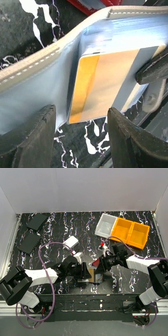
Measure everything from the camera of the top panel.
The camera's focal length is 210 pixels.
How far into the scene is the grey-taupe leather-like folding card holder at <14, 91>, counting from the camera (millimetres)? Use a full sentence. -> From where the picture was taken, the grey-taupe leather-like folding card holder at <14, 91> is about 114 millimetres away.
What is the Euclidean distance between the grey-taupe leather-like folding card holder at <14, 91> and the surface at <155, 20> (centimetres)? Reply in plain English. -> Straight-line distance, the grey-taupe leather-like folding card holder at <14, 91> to the surface at <155, 20>: 9.2 centimetres.
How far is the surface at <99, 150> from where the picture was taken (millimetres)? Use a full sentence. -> From the lens, the surface at <99, 150> is about 228 millimetres away.
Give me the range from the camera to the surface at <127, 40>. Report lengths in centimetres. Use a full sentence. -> In camera coordinates, the surface at <127, 40> has a depth of 11.6 centimetres.
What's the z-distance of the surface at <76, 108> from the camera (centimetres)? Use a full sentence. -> From the lens, the surface at <76, 108> is about 14.8 centimetres away.
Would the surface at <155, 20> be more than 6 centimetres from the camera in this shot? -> yes
